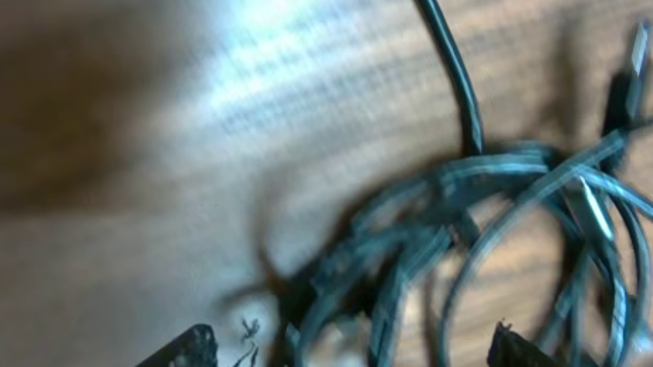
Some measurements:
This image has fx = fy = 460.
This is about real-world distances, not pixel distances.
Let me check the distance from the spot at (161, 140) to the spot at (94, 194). 0.8 inches.
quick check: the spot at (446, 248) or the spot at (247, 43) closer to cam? The spot at (247, 43).
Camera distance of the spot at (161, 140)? 4.6 inches.
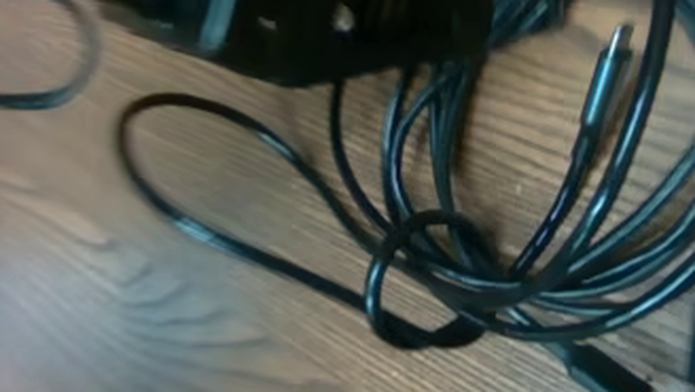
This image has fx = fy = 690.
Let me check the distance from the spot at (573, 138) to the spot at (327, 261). 4.6 inches.
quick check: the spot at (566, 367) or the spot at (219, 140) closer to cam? The spot at (566, 367).
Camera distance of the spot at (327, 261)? 11.3 inches.
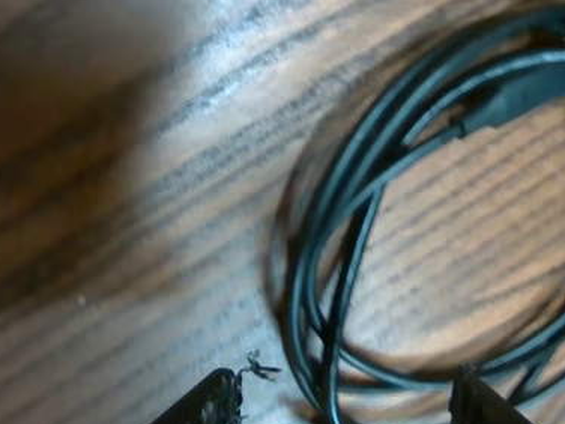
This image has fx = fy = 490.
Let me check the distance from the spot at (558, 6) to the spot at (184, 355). 5.1 inches.
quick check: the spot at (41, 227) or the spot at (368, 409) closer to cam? The spot at (41, 227).
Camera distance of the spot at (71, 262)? 4.2 inches.
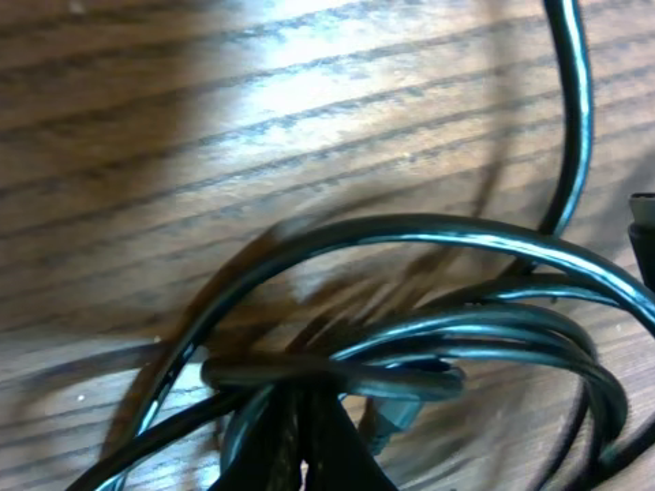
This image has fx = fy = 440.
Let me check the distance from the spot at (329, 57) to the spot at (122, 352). 2.7 inches.
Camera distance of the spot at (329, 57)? 2.9 inches.
